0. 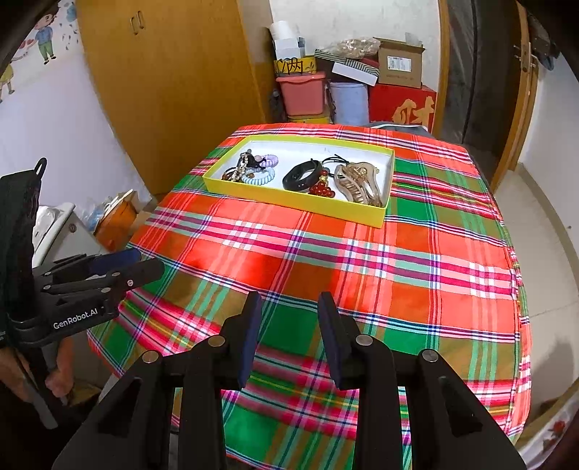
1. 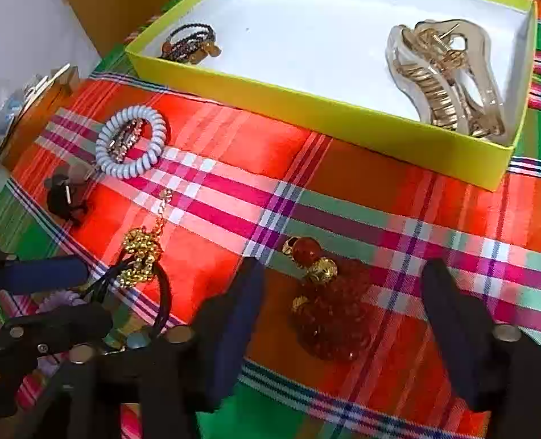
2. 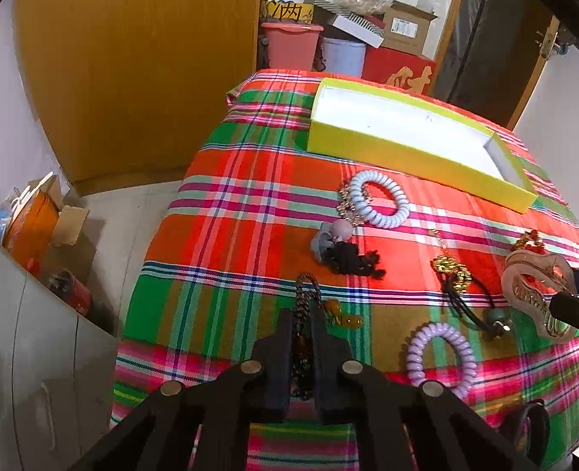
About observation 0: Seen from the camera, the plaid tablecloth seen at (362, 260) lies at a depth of 231 mm.
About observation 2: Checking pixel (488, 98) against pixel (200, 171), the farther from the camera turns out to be pixel (488, 98).
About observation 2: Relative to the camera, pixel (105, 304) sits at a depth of 615 mm.
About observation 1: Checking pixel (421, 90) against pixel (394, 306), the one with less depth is pixel (394, 306).
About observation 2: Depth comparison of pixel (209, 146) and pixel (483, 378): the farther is pixel (209, 146).
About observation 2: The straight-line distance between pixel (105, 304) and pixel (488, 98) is 2631 mm.
